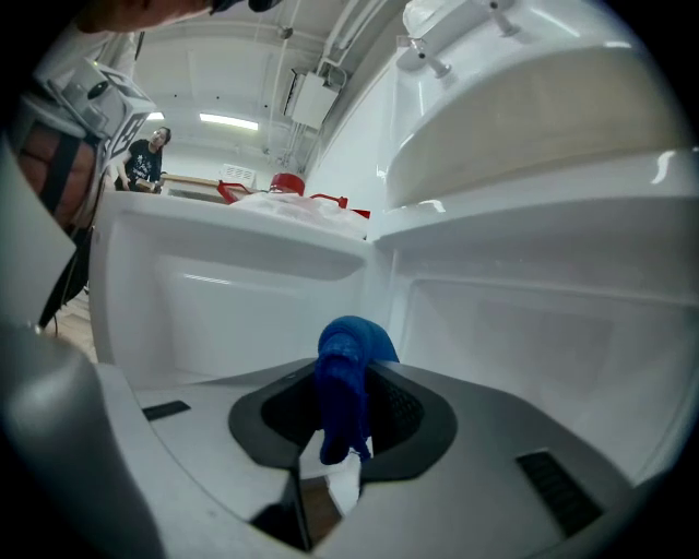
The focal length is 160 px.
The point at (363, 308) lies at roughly 18 cm from the camera.
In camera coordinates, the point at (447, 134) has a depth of 7 cm.
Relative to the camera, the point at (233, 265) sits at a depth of 14 cm.
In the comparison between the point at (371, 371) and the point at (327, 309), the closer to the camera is the point at (371, 371).
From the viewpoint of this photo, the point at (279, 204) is 19 cm away.
